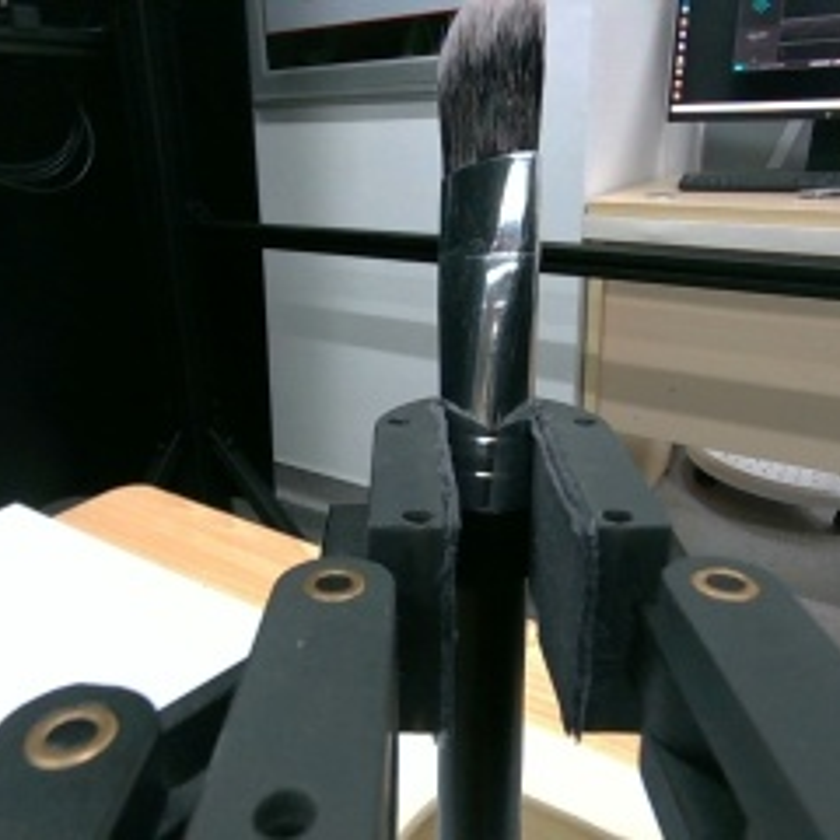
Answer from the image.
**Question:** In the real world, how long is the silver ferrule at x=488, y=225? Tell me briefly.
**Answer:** Somewhere around 1.5 inches.

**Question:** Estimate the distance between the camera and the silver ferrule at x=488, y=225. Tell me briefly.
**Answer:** Its depth is about 3.2 inches.

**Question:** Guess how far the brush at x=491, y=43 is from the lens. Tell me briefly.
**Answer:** Close to 3.2 inches.

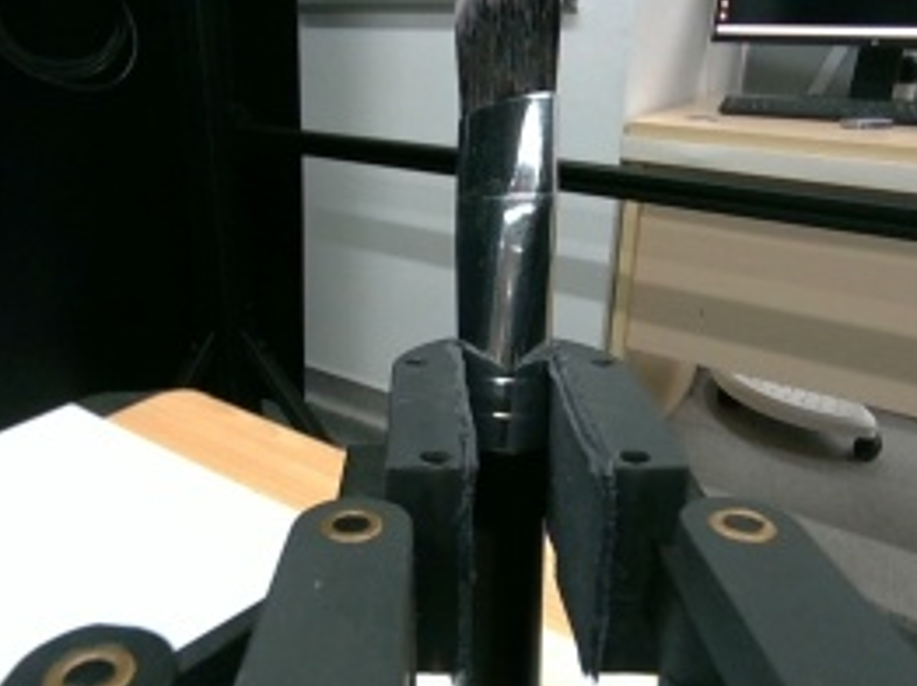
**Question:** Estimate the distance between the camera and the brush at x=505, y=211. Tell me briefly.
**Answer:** Its depth is about 3.2 inches.

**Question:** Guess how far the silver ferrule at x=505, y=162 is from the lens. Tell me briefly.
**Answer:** Close to 3.2 inches.

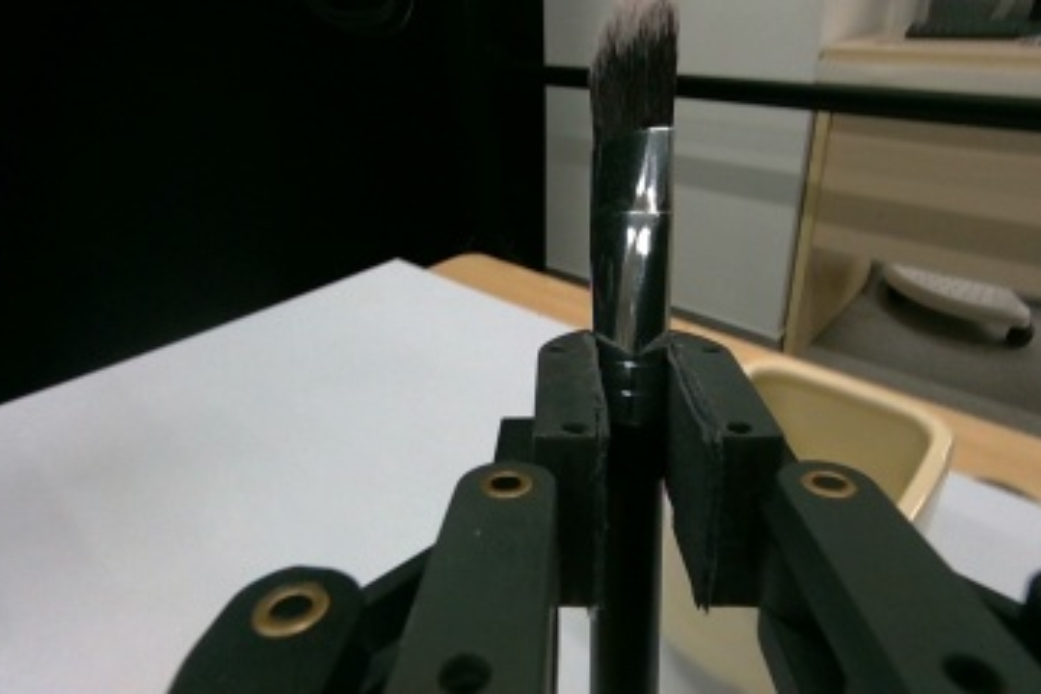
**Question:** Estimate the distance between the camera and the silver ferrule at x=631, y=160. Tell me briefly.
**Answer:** Its depth is about 3.2 inches.

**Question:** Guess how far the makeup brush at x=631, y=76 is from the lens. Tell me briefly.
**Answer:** Close to 3.2 inches.

